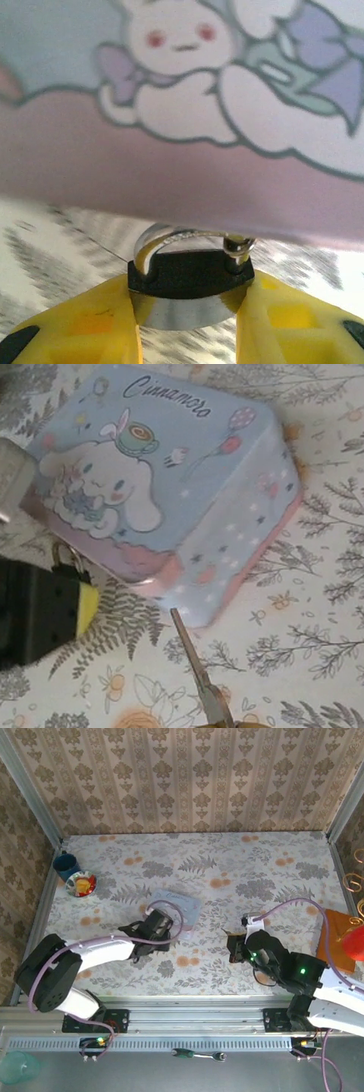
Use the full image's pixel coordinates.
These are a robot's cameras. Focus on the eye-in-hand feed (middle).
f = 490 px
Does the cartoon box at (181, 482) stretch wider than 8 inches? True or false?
false
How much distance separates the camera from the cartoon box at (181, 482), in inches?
10.8
